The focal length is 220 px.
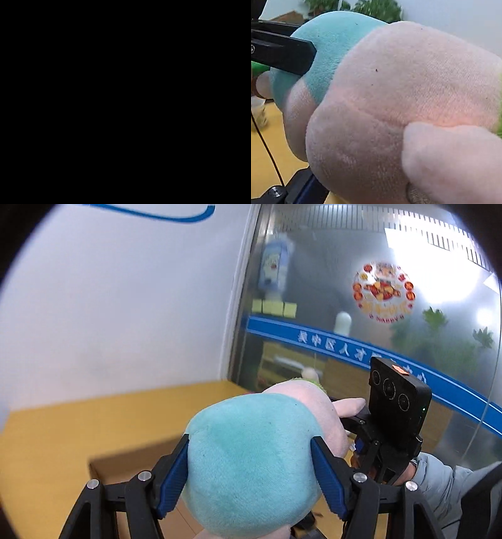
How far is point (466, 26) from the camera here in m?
0.95

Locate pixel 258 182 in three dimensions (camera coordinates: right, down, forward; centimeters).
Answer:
(-25.9, 17.4, 39.4)

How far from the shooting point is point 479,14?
87.0 centimetres

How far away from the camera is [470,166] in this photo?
5.7 cm

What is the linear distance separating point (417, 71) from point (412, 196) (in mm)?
48

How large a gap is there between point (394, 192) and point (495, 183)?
1.52 inches

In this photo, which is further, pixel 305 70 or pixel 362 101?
pixel 305 70

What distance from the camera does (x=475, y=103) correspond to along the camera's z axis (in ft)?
0.24

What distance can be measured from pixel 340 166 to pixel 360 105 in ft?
0.08

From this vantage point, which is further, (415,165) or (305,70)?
(305,70)

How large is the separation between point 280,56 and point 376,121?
2.67 inches

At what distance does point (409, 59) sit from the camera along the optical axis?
0.08 m

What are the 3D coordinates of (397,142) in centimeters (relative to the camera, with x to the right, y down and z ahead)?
(0.7, 1.4, 7.4)

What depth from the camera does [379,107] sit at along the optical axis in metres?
0.08

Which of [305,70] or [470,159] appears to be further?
[305,70]

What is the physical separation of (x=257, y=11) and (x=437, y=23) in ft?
3.55

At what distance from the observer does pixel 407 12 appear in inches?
49.25

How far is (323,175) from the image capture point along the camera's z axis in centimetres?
8.5

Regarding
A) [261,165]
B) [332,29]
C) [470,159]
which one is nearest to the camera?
[470,159]

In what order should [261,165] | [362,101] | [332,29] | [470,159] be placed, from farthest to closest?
1. [261,165]
2. [332,29]
3. [362,101]
4. [470,159]

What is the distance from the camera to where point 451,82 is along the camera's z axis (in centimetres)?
7.5

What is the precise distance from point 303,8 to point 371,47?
7.377 ft

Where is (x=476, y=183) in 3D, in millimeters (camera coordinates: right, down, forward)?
(27, 24, 54)
